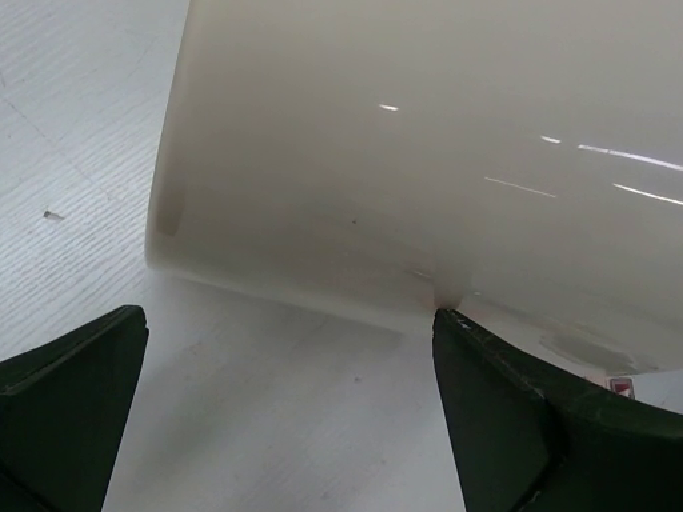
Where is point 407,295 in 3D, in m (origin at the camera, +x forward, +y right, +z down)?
(0.152, 0.019, 0.011)

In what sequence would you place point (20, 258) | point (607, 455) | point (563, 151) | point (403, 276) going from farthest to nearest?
1. point (20, 258)
2. point (403, 276)
3. point (563, 151)
4. point (607, 455)

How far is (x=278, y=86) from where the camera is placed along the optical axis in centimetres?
11.2

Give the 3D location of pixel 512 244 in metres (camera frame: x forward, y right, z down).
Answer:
(0.135, 0.043, -0.003)

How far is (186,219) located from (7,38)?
226mm

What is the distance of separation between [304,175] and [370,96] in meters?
0.02

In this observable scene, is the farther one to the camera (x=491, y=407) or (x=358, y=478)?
(x=358, y=478)

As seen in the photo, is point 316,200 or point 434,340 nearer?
point 316,200

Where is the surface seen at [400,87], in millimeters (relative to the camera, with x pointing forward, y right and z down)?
(113, 13, -36)

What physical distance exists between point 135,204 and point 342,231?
0.19m

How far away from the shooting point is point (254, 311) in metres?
0.30

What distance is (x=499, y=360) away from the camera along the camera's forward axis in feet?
0.34

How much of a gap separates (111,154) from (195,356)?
12.2 centimetres

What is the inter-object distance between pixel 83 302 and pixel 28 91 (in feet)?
0.39

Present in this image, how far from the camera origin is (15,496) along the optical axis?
82 millimetres

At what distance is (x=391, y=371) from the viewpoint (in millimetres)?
332

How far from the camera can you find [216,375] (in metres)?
0.29

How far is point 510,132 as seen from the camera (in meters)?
0.12

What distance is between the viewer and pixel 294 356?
310 millimetres

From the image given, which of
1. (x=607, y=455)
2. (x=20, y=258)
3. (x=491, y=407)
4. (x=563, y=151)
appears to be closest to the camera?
(x=607, y=455)

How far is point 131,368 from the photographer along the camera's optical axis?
0.451ft

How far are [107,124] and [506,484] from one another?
27.2cm

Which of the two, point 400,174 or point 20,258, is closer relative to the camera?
point 400,174
